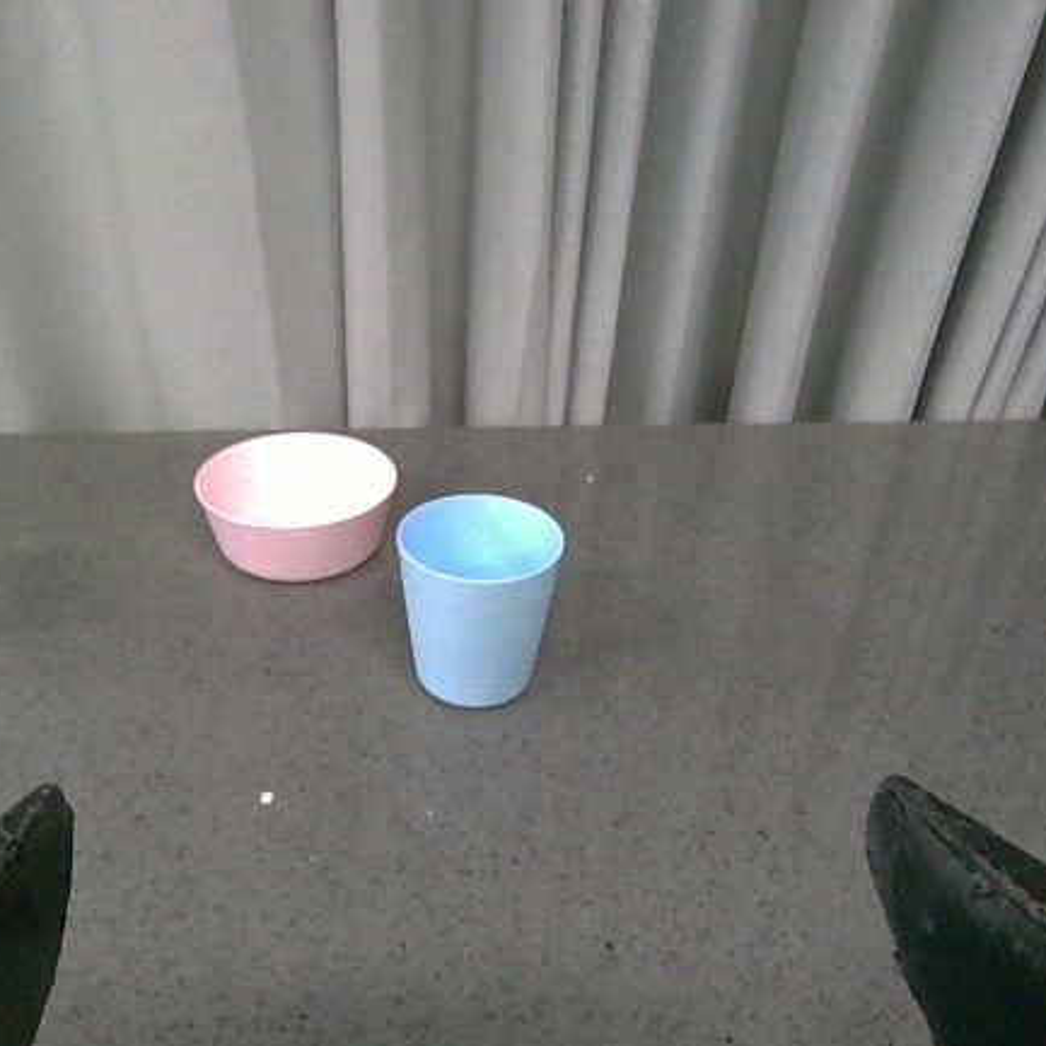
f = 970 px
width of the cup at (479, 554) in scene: 0.06m
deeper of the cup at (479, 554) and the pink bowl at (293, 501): The pink bowl
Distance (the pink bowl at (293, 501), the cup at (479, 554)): 0.19m
